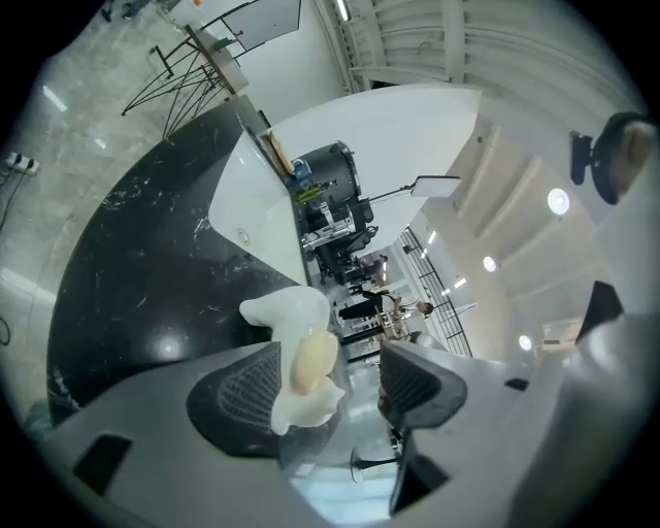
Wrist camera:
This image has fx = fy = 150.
### Please tell me the depth of point (309, 408) as seen from the camera. In m, please. Digits only.
0.123

### How far back from the lens is point (261, 338) in m? Digits only.
0.162

### Determine the distance from point (326, 235) to point (261, 338). In m, please. Digits only.
0.426

### At what distance from the camera does point (331, 392) appear in m? Digits only.
0.147

### Determine whether point (326, 235) is positioned at a distance of less than 0.22 m from the camera. Answer yes or no.
No

### How far into the scene is point (216, 173), counting from the camera in m? Digits only.
0.171

### Camera distance of point (302, 330) in m? Digits only.
0.146

### What depth would a depth sensor at the camera report for point (291, 300) in m? Digits only.
0.157

